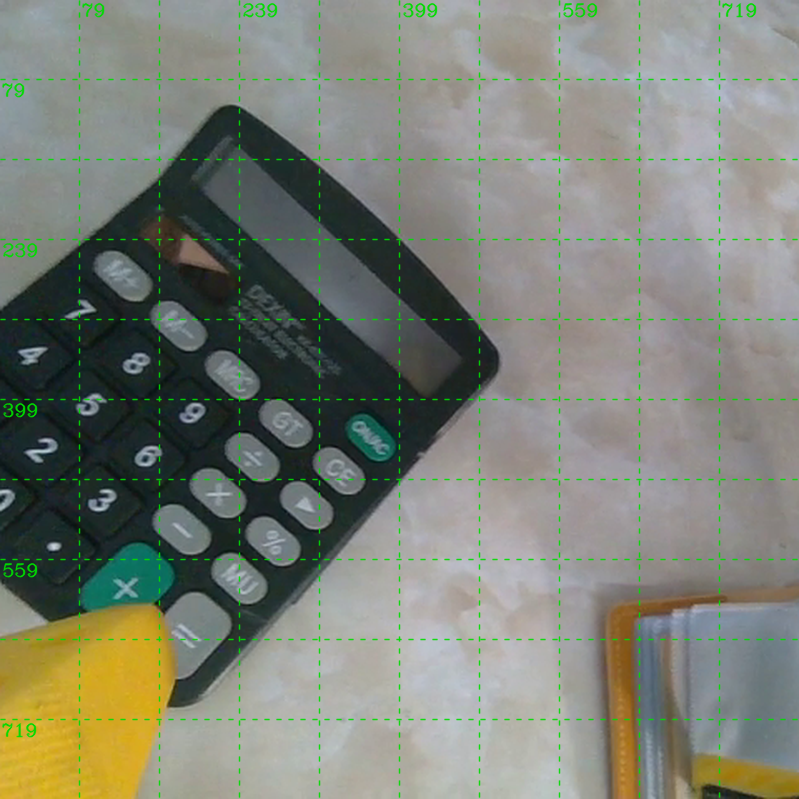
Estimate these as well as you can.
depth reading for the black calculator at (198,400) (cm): 19.2
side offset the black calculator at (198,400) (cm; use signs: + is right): -8.6
